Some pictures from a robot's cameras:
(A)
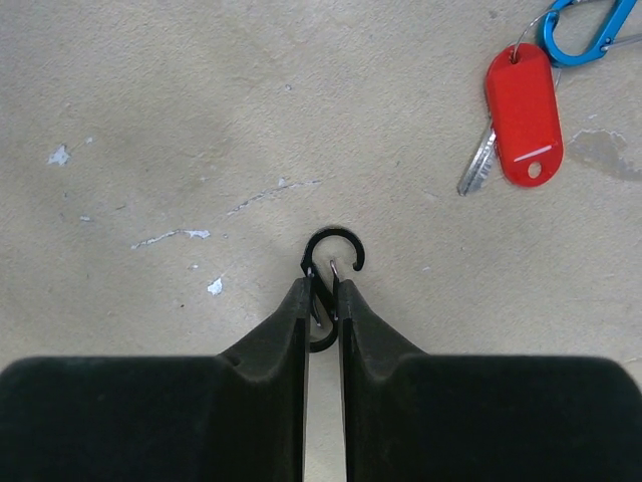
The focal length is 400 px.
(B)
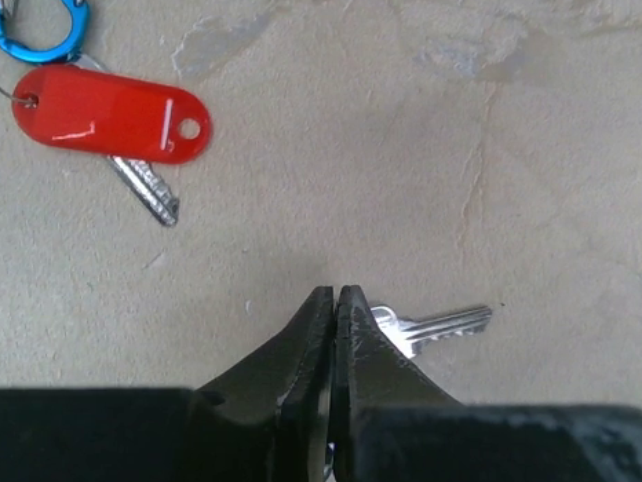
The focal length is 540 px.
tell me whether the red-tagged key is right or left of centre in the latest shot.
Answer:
Left
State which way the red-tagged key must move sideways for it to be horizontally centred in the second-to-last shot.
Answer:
Left
